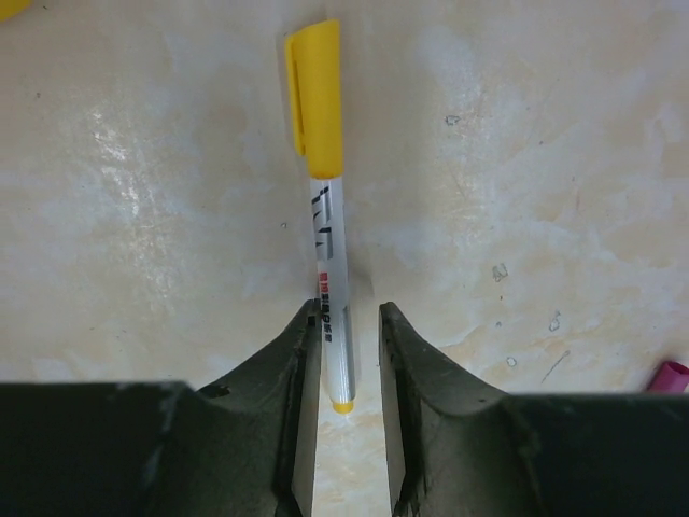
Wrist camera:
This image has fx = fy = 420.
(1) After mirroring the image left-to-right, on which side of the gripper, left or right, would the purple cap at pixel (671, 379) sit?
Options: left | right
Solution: left
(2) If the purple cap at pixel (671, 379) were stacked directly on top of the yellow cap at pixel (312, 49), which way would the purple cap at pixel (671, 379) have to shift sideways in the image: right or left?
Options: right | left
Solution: left
